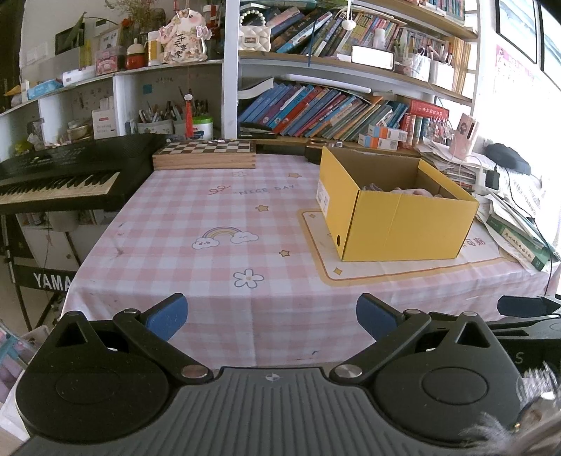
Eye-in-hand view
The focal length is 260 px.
I'd like to know which is nearer the camera: the point at [338, 203] or the black keyboard located at [59, 175].
Answer: The point at [338, 203].
Does the yellow cardboard box located at [396, 217] lie farther from the camera than the pink checked tablecloth located at [217, 217]? True or false?
Answer: False.
How far away does the wooden chessboard box located at [205, 154] sit from the point where this was shot, in millimetres?
Answer: Around 665 millimeters.
Please give distance of the black keyboard located at [59, 175] from the pink checked tablecloth located at [217, 217]. Measure in millimetres.
Answer: Around 589 millimeters.
The point at [187, 239] nearer to the lens than the point at [403, 297]? True or false?
Answer: False.
Now determine: the point at [353, 327] or the point at [96, 391], which is farther from the camera?
Answer: The point at [353, 327].
What's the camera depth reading for the point at [133, 68], in millimetres?
Answer: Around 663 millimeters.
